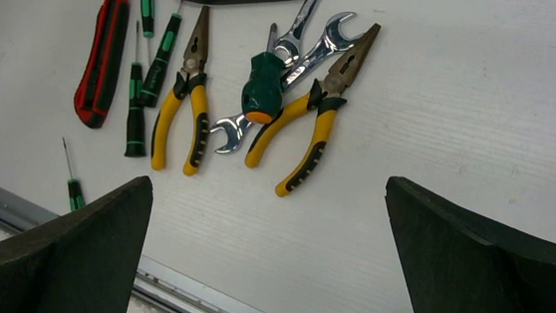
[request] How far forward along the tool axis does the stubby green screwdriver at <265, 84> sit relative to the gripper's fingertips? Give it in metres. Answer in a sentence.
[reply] The approach depth from the fingertips to the stubby green screwdriver at <265, 84> is about 0.156m.
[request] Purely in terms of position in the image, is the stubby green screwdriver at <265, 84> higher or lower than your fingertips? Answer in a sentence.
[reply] The stubby green screwdriver at <265, 84> is higher in the image.
